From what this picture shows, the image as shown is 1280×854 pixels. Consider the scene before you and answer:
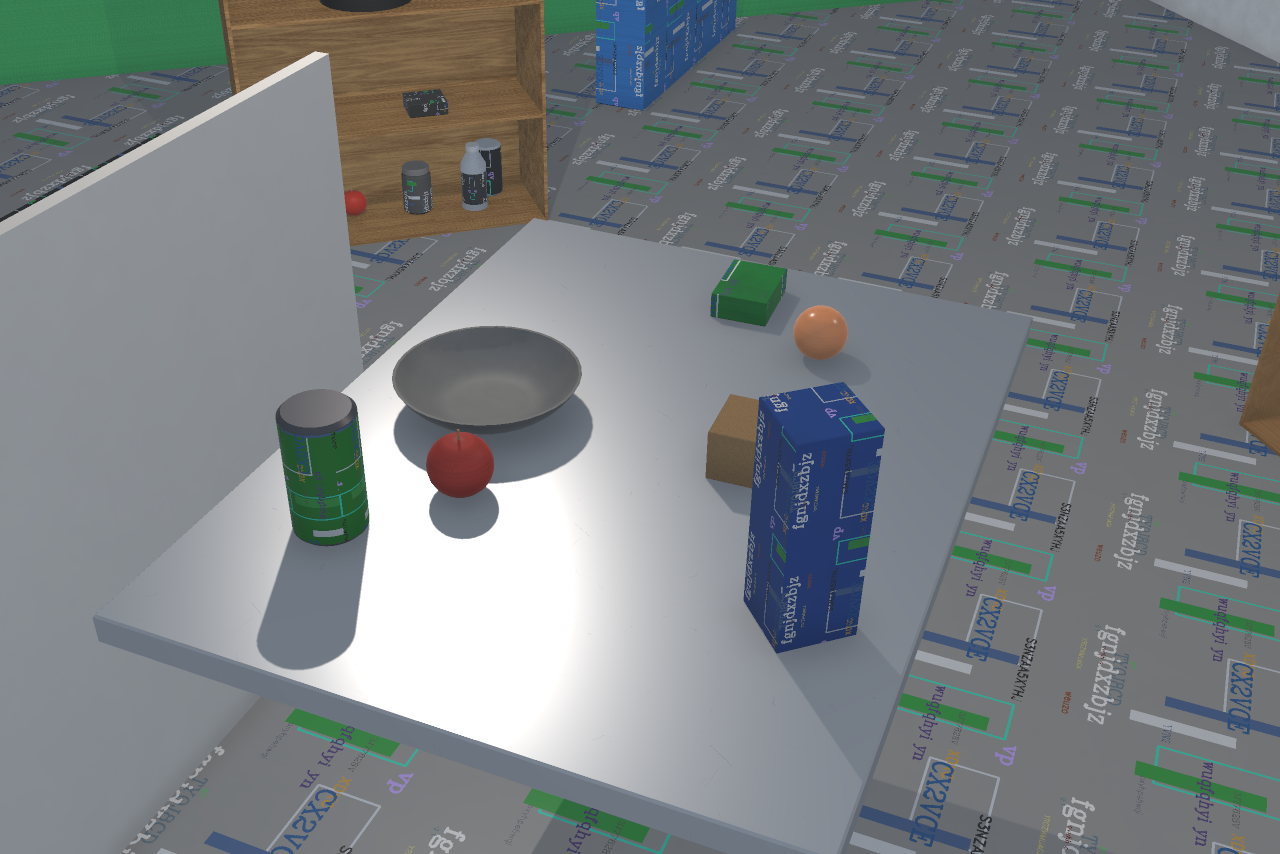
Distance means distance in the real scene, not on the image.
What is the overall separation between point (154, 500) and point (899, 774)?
1002mm

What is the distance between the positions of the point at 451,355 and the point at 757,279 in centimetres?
35.8

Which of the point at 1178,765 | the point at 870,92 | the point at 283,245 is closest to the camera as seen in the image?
the point at 283,245

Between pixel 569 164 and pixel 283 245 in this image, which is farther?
pixel 569 164

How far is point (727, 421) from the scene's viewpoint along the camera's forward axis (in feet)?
4.15

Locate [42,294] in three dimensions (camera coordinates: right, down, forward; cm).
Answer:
(-58.8, -13.0, 137.0)

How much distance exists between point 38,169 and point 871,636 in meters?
2.92

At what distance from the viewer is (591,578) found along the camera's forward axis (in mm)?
1159

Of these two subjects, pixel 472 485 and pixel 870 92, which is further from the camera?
pixel 870 92

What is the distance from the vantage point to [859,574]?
106.9cm

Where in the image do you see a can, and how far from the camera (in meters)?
(323, 466), 1.137 meters

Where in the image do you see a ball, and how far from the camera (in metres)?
[820,332], 1.419 metres

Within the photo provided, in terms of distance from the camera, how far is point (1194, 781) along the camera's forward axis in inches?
72.17

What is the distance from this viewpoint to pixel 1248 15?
427.7 centimetres

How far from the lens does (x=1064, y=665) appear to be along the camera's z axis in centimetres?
201.1

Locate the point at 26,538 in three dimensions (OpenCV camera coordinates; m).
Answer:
(-0.629, 0.114, 1.427)

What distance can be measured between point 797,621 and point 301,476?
0.42 meters

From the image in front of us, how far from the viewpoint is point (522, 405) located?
1.37 meters

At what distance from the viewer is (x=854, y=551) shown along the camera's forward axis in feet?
3.46
